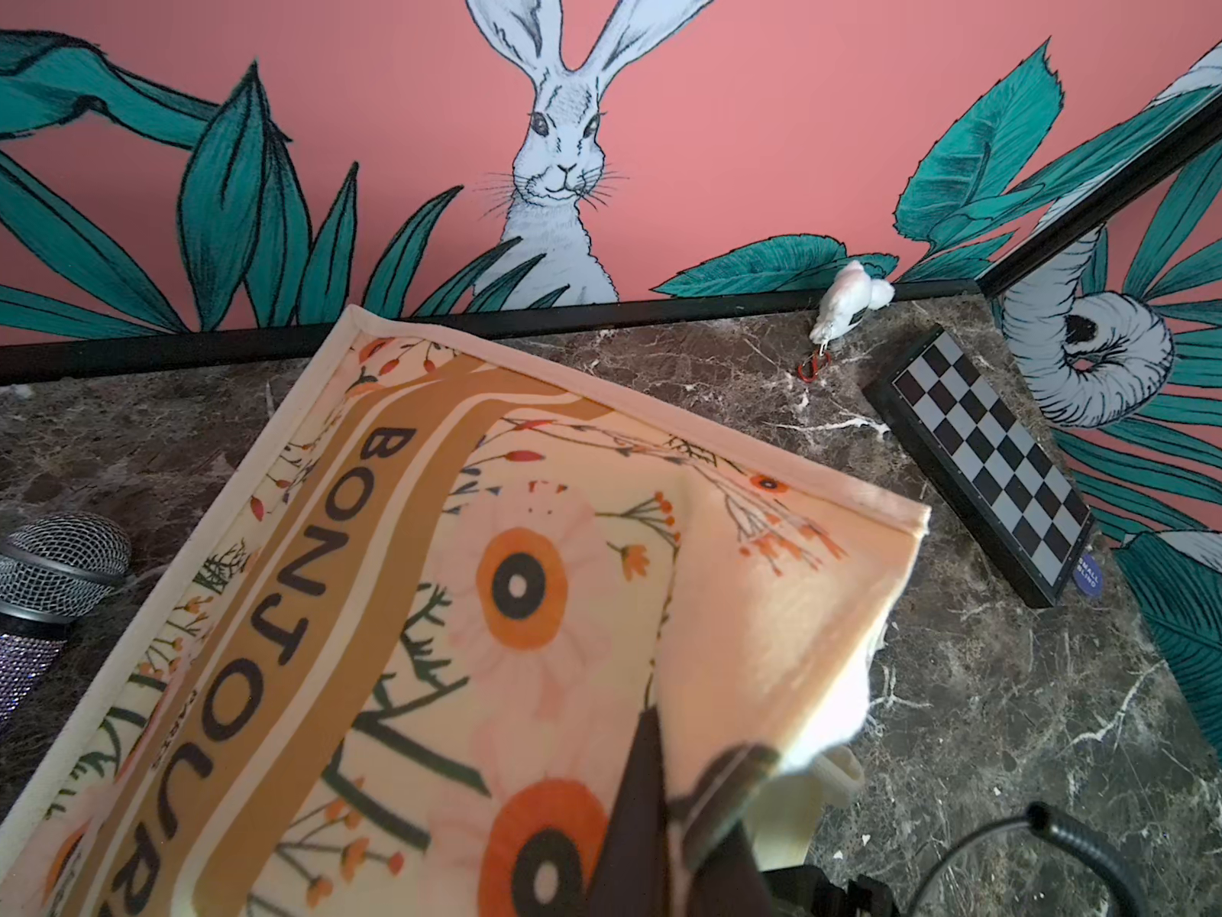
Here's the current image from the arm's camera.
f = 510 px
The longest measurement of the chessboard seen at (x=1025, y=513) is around 11.1 in.
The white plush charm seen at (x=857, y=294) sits 20.9 in from the camera.
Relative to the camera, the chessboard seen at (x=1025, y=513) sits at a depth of 22.0 in.
